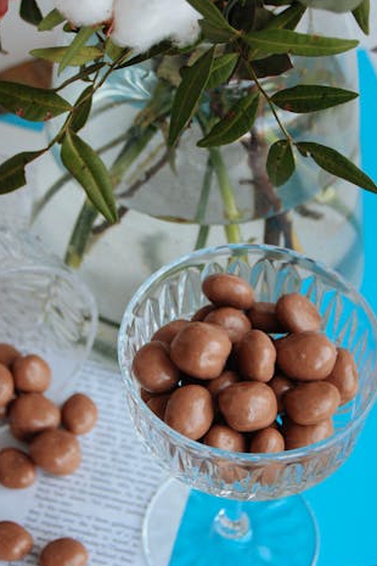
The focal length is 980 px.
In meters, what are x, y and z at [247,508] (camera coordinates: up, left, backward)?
(-0.14, -0.04, -0.63)

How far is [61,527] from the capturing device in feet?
1.96

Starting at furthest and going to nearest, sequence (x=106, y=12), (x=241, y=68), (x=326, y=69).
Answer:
(x=326, y=69)
(x=241, y=68)
(x=106, y=12)

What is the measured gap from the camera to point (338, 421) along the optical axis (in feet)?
1.94

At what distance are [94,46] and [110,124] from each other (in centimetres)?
15

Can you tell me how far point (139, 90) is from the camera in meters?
0.54

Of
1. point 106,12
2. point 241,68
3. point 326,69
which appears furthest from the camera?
point 326,69

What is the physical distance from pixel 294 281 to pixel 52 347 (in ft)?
0.63

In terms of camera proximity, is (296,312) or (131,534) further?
(131,534)

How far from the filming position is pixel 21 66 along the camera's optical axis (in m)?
0.87

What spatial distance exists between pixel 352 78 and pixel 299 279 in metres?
0.14

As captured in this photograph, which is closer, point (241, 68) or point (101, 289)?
point (241, 68)

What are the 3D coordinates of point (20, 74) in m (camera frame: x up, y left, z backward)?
(0.18, 0.15, -0.86)

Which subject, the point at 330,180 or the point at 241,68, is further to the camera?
the point at 330,180

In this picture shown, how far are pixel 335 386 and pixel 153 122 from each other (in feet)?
0.58

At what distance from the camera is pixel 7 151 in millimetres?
790

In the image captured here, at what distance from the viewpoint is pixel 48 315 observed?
684mm

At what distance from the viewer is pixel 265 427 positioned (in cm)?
48

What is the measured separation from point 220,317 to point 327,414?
0.08 metres

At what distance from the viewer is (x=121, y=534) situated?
1.96ft

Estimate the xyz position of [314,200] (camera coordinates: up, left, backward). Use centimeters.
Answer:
(5, -8, -62)

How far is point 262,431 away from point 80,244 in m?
0.20

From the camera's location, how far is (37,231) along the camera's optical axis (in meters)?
0.66
